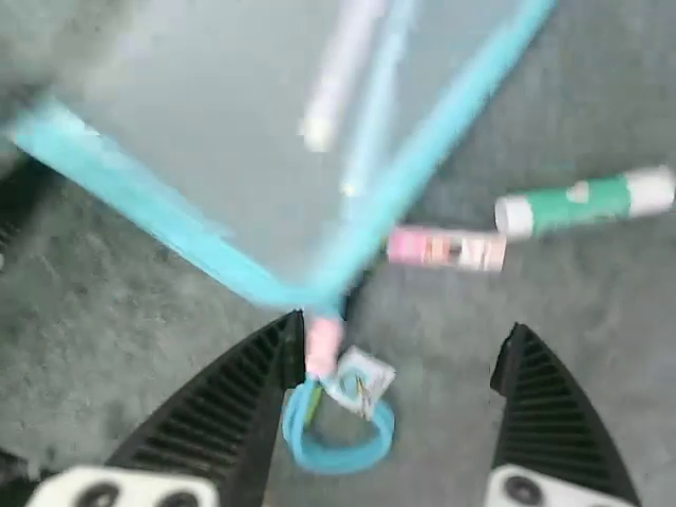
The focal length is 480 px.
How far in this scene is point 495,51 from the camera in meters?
0.227

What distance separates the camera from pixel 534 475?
0.076 m

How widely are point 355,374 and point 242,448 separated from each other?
0.186 metres

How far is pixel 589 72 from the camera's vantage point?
230 millimetres

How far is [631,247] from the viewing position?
0.251 m

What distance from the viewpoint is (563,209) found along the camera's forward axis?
9.04 inches

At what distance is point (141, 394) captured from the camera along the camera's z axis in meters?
0.265

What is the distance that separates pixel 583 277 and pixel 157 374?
0.235 metres

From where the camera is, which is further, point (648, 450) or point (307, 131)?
point (648, 450)

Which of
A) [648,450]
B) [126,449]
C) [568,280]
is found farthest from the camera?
[648,450]

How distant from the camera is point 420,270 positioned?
0.254 metres

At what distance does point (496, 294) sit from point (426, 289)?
3.8 centimetres

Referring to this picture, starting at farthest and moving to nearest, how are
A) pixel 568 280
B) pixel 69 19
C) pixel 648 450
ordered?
pixel 648 450, pixel 568 280, pixel 69 19

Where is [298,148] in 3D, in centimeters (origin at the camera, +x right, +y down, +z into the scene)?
(-1.7, -4.9, 23.8)

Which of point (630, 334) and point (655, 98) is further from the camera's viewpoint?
point (630, 334)

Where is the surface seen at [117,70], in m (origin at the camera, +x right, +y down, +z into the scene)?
(-0.100, -0.083, 0.224)

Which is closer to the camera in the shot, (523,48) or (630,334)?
(523,48)

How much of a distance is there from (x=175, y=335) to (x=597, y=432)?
216 mm

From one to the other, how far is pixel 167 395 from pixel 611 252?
25.0 centimetres

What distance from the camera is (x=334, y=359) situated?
0.857 feet

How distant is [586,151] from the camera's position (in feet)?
0.785

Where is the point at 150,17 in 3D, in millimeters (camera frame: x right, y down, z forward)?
(-84, -107, 223)

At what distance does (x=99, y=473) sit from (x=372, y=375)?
20.5 cm
